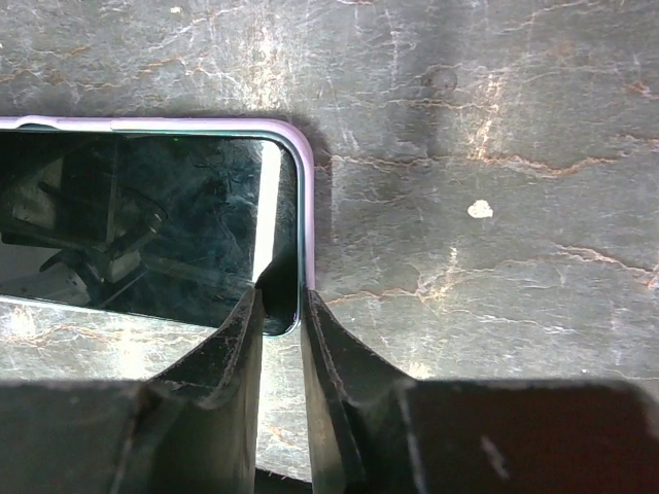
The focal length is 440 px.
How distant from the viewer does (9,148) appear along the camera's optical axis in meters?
0.15

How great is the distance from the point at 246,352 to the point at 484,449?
66 mm

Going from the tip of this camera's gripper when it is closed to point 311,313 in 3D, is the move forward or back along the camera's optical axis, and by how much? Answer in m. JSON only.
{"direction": "back", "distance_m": 0.030}

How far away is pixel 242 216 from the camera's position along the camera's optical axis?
15.0cm

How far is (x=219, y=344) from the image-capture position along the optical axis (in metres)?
0.10

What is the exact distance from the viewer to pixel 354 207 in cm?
15.0

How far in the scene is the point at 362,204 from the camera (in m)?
0.15

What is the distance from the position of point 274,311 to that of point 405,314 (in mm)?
48

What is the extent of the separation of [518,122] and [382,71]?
0.04 m

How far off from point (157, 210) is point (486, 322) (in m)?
0.12

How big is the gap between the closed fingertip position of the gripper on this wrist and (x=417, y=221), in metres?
0.05

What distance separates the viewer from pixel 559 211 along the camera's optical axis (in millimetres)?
140

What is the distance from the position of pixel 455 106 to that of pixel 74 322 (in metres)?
0.18

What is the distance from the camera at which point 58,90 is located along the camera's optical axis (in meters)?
0.15

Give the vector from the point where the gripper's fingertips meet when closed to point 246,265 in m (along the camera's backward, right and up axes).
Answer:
(-0.009, -0.014, 0.011)

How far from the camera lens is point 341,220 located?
0.502 feet

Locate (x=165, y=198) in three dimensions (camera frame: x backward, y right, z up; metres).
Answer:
(-0.151, -0.058, 0.017)

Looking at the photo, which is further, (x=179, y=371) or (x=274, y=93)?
(x=274, y=93)

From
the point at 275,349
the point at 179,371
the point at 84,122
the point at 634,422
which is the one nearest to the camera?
the point at 634,422

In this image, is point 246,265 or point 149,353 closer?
point 246,265

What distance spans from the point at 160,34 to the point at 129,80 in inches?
0.77

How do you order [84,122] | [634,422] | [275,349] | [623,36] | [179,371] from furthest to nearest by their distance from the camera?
[275,349], [84,122], [623,36], [179,371], [634,422]

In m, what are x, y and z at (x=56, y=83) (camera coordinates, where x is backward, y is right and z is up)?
(-0.148, -0.097, 0.058)

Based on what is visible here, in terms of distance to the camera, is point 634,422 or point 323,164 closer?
point 634,422

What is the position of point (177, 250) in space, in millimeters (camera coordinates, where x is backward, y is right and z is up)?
(-160, -56, -1)

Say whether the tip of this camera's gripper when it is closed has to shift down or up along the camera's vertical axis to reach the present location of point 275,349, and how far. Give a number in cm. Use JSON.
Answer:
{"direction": "down", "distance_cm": 2.4}

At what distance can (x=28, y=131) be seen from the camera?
0.485 feet
